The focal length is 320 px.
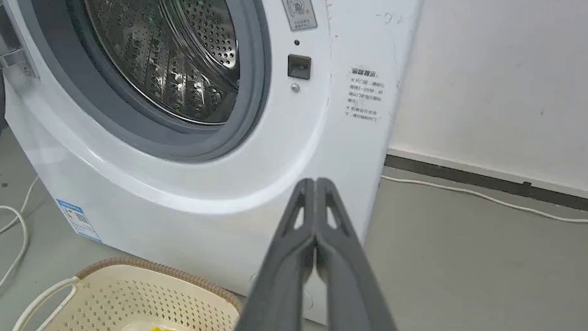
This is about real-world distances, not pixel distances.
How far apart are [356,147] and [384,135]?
3.1 centimetres

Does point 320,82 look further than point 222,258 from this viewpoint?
No

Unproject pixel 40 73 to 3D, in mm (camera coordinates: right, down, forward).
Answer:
(-360, -131, 450)

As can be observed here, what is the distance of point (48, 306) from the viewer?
58.0 cm

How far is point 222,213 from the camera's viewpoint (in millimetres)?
449

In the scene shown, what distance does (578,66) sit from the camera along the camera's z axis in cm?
62.2

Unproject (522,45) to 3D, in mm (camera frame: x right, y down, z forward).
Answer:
(489, -257, 642)

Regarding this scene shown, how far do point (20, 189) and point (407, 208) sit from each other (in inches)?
40.90

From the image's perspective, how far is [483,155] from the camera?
80.3cm

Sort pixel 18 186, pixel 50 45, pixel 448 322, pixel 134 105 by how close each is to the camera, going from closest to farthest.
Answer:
pixel 50 45, pixel 134 105, pixel 448 322, pixel 18 186

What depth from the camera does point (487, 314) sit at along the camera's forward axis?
0.586 meters

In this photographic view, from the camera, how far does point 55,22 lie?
0.414 m

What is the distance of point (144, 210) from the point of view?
0.526 m

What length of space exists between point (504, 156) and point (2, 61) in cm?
100.9

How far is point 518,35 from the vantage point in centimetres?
63.5

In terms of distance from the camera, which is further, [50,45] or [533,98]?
[533,98]

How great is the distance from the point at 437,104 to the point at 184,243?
0.665 metres
